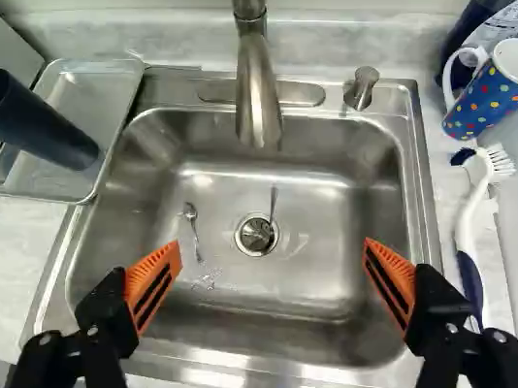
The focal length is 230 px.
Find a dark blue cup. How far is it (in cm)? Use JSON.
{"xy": [22, 116], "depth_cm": 31.0}
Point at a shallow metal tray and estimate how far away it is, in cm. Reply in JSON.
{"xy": [73, 182], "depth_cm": 42.8}
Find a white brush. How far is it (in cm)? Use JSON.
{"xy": [474, 204], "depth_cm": 34.1}
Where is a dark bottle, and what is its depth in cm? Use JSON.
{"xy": [482, 16], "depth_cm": 30.5}
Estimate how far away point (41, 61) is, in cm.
48.6
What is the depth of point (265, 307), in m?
0.51
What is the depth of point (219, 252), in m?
0.58
